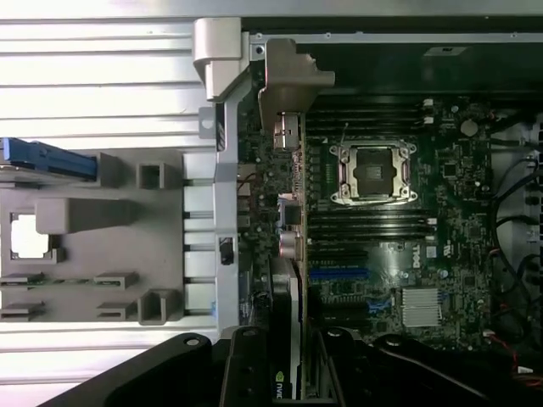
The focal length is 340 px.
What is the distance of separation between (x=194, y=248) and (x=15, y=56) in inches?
12.68

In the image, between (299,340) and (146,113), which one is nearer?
(299,340)

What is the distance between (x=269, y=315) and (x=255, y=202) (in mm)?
260

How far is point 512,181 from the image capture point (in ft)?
1.315

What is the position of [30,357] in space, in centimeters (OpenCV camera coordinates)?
(-29.6, 18.5, 40.6)

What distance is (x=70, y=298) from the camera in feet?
1.311

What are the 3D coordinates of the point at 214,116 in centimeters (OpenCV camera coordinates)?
(-4.3, -6.9, 25.5)

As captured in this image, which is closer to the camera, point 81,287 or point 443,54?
point 443,54

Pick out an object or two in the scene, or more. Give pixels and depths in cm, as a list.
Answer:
- gpu (290, 297): 13.4 cm
- socket (373, 170): 38.9 cm
- motherboard (382, 246): 39.3 cm

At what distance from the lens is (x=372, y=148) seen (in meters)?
0.389

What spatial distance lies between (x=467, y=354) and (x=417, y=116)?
28.8 cm

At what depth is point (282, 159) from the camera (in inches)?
15.35

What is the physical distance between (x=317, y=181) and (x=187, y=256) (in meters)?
0.181

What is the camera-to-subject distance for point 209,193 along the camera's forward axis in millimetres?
409

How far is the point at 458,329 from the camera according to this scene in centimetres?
39.5

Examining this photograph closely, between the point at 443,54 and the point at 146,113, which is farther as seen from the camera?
the point at 146,113

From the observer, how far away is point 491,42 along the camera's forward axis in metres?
0.246

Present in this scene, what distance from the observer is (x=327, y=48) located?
253 mm
